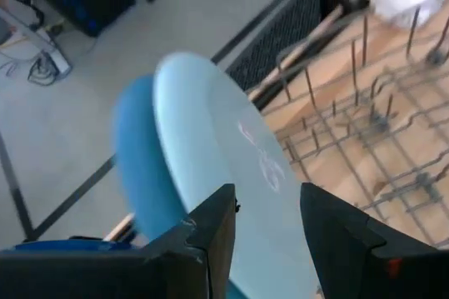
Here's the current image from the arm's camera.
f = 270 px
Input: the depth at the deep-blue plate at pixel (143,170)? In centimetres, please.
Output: 16.0 cm
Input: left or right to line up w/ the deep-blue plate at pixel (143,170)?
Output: Left
